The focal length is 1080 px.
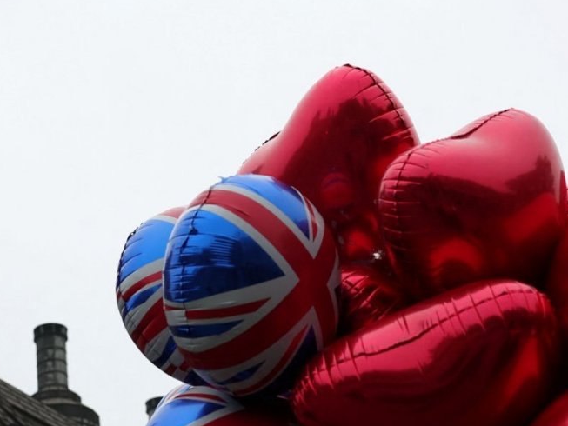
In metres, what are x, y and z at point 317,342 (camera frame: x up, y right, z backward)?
(-0.50, 0.13, -4.20)

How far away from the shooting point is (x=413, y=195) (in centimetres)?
404

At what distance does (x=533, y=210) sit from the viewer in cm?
420

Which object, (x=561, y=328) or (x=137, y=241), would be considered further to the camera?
(x=137, y=241)

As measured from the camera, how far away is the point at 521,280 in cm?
426

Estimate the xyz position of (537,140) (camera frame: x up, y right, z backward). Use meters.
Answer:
(0.30, 1.04, -4.38)

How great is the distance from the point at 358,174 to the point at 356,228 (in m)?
0.28

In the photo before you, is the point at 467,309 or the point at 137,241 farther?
the point at 137,241

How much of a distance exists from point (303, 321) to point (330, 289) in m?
0.25

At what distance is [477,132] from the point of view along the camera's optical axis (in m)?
4.29

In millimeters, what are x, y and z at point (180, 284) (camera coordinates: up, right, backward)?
(-260, -368, -4016)

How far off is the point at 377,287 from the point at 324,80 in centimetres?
96

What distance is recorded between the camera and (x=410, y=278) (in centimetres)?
424

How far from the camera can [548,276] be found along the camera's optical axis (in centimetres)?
428

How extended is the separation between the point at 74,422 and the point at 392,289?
163ft

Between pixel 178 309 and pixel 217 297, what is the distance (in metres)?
0.16

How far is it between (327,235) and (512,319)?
2.97ft

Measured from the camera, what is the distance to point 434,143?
4.18 meters

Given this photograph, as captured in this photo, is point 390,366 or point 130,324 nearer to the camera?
point 390,366

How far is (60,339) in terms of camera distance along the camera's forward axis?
59.7 meters

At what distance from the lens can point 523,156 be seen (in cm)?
425
